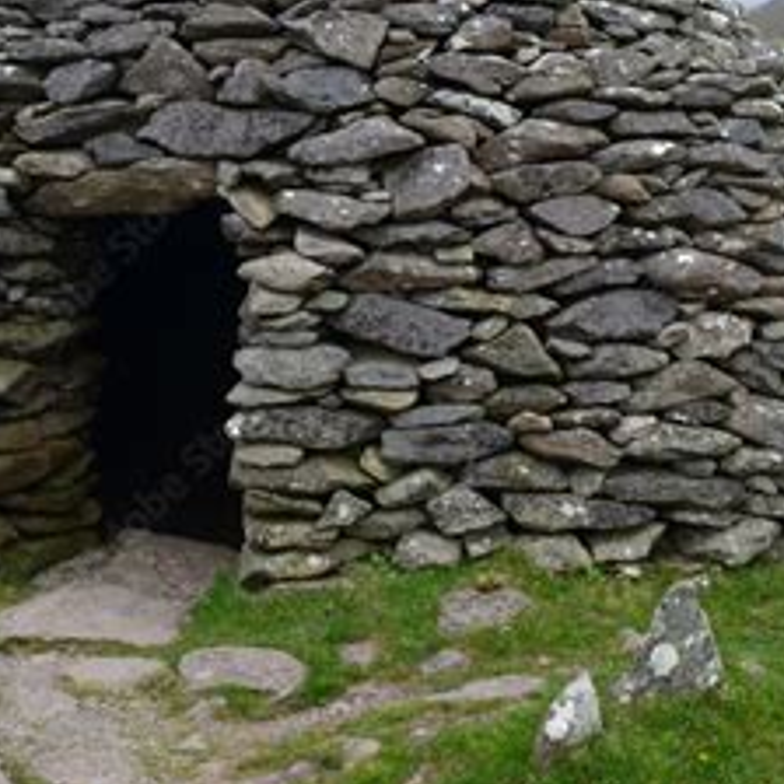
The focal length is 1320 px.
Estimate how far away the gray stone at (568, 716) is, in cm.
510.5
